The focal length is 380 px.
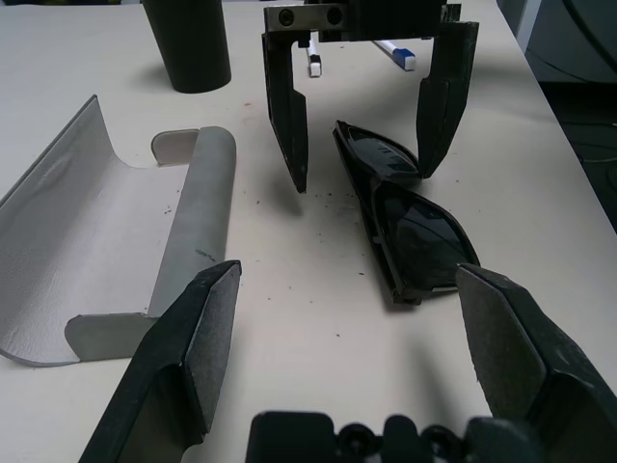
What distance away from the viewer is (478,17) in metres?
0.497

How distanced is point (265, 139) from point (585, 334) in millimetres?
229

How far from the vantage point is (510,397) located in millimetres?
83

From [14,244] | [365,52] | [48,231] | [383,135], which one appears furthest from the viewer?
[365,52]

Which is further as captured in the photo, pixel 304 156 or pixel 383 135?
pixel 383 135

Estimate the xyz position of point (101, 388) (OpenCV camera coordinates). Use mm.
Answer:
(-82, 61, 149)

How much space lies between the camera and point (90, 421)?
5.49 inches

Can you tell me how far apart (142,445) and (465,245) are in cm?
15.4

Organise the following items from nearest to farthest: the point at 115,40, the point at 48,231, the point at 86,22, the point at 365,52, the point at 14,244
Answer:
the point at 14,244, the point at 48,231, the point at 365,52, the point at 115,40, the point at 86,22

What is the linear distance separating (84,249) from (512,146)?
0.279m

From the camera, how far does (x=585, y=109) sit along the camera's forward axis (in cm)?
171.2

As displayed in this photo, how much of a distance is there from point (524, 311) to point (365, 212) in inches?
4.86

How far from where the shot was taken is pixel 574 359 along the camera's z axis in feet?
0.238

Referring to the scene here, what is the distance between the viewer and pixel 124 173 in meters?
0.264

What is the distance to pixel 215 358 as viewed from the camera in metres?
0.096

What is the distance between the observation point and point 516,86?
33.2 cm

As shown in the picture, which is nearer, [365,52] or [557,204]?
[557,204]

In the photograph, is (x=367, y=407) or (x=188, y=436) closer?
(x=188, y=436)

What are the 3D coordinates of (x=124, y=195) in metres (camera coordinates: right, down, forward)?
(-0.120, -0.025, 0.245)

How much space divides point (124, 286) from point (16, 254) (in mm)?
46

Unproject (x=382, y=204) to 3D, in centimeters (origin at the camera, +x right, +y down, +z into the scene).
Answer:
(3.8, -1.5, 19.5)

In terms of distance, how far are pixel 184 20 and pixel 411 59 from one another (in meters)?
0.216

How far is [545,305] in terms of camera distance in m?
0.164
